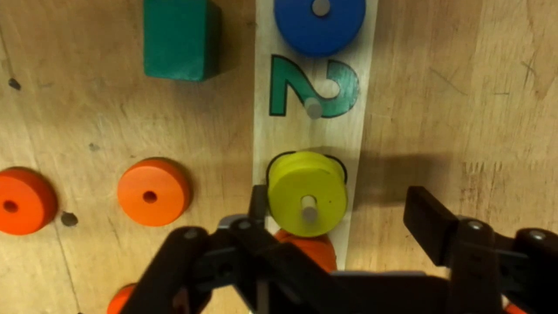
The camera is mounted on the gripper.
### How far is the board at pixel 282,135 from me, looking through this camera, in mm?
167 mm

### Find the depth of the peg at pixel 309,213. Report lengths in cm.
14.4 cm

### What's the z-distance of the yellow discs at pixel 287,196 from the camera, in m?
0.147 m

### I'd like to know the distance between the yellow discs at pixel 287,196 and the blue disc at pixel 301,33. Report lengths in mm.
71 mm

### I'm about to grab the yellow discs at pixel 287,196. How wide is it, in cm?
3.7 cm

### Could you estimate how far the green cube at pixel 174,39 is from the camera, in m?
0.121 m

